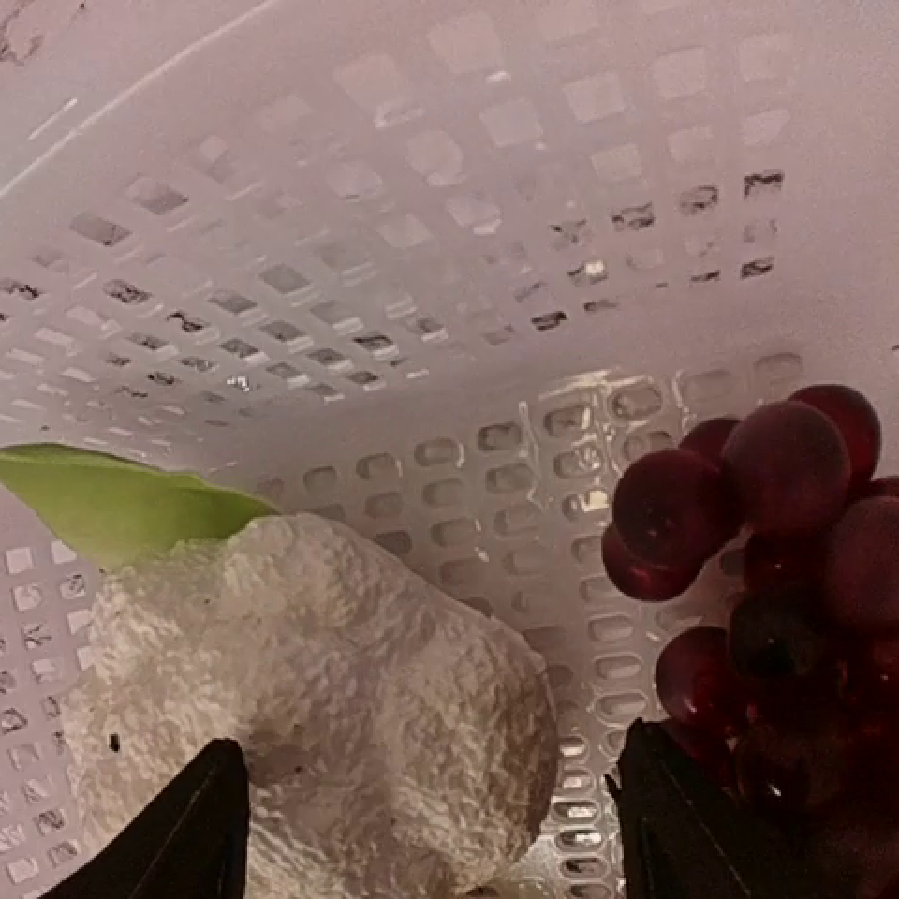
(1) From the spot where the gripper fingertips meet, where is the green leaf? I want three numbers in centimetres, along the camera axes x right, y down, z forward.
Solution: [-6.3, -3.8, 2.9]
(2) Tell me the x, y, z offset in centimetres from the gripper's fingertips to the white cauliflower, along camera axes x right, y down, z forward.
Solution: [-0.7, -0.5, 1.3]
